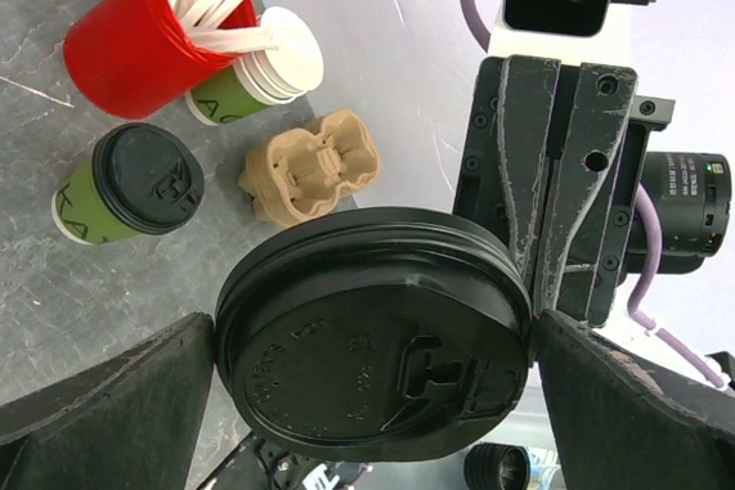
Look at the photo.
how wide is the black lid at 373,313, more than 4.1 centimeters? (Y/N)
Y
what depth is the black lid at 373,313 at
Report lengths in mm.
128 millimeters
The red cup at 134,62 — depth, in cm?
48.3 centimeters
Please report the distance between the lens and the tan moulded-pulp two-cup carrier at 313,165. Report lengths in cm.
67.2 centimeters
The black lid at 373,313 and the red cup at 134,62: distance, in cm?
45.2 centimeters
